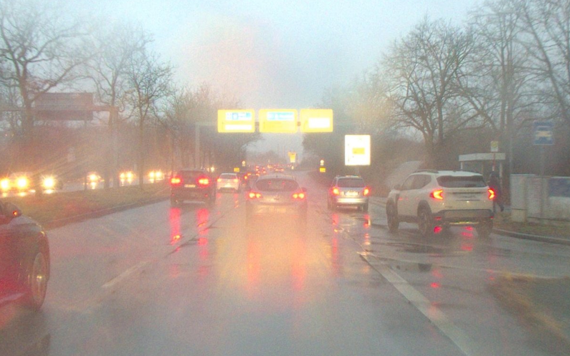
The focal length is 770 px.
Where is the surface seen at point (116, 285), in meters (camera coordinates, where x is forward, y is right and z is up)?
(10.44, -2.29, -1.39)

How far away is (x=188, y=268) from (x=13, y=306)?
65.6m

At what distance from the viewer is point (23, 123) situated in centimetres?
3522

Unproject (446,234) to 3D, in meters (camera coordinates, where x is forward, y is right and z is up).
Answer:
(18.56, 3.92, -1.32)

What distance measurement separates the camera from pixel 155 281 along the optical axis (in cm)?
1080

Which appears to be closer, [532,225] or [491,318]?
[491,318]

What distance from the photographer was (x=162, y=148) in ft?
236

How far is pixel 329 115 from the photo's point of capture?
72.9m

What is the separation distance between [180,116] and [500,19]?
136ft

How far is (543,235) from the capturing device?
1849 centimetres

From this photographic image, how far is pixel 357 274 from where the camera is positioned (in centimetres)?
7267

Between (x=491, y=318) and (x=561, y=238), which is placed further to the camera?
(x=561, y=238)

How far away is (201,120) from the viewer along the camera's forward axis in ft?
238

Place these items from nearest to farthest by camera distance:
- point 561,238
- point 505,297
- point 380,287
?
point 505,297 → point 561,238 → point 380,287

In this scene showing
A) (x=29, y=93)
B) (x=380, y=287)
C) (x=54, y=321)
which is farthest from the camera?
(x=380, y=287)

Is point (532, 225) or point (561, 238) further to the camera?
point (532, 225)

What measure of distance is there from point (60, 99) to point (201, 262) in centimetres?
2133

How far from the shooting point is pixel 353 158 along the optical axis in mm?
73059

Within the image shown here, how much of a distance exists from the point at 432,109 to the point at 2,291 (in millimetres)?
52573

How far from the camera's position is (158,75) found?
5842cm

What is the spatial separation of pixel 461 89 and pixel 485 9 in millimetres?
8251

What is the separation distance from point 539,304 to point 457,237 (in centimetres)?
976

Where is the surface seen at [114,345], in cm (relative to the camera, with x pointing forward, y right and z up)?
(696, -155, -144)
